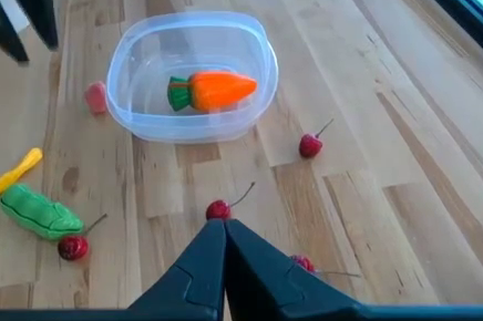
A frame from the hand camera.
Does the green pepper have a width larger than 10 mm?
yes
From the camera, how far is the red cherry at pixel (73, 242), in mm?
314
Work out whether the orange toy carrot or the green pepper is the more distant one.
orange toy carrot
